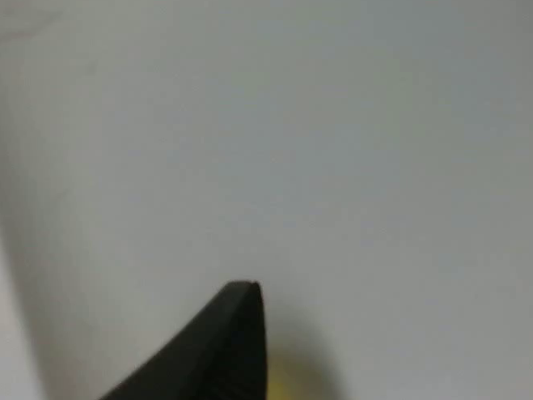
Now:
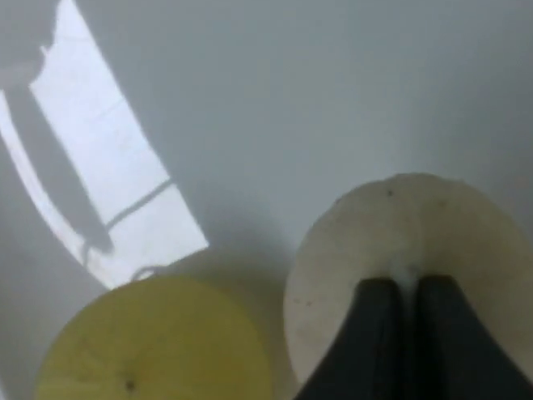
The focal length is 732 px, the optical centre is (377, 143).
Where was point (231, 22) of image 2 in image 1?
[331, 131]
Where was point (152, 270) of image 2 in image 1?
hidden
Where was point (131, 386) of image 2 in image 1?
out of view
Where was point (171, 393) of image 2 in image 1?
out of view
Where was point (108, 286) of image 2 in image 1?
hidden
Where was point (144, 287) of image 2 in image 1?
hidden
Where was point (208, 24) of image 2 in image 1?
[311, 131]
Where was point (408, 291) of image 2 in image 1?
on the gripper
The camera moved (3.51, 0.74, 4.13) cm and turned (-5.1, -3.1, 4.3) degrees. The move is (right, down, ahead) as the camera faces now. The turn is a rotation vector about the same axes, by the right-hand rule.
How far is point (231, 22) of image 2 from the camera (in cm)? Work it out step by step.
In image 1: (331, 131)
Lens distortion: small
Without the rotation = (331, 131) rotated by (5.1, 3.1, -4.3) degrees = (367, 68)
Parallax in x = 367 - 231 = 136 px
Pixels from centre = 367 - 377 = -10 px
Depth = (focal length · move right - pixels from centre · move ahead) / parallax = (732 · 3.51 - (-10) · 4.13) / 136 = (2569.32 - (-41.3)) / 136 = 2610.62 / 136 = 19.2 cm
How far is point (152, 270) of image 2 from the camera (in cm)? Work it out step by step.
In image 1: hidden, so can't triangulate
Depth by eye ≈ 20.2 cm
